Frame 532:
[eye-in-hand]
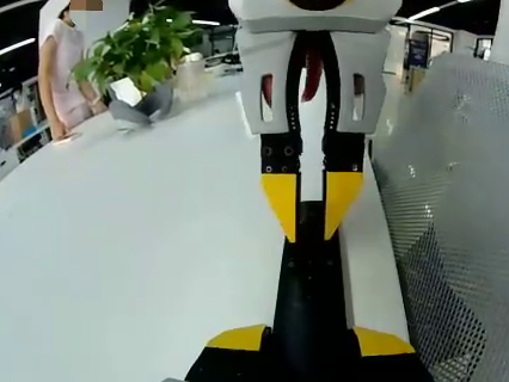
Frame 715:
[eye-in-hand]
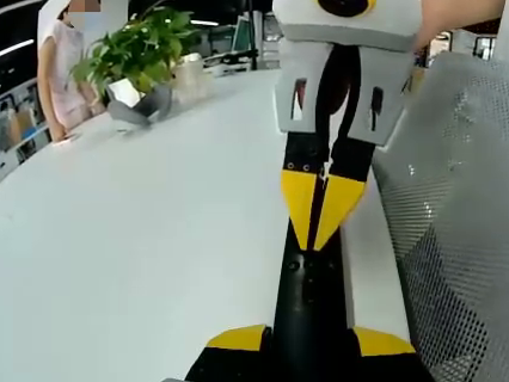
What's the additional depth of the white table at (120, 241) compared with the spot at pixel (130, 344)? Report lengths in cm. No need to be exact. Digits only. 9
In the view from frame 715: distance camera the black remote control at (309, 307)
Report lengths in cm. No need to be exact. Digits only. 12
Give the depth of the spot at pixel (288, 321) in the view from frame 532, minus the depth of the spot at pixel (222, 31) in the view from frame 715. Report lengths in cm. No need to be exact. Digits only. -509
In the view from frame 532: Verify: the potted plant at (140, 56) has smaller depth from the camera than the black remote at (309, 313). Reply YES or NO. NO
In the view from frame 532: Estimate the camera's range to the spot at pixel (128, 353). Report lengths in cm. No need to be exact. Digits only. 12
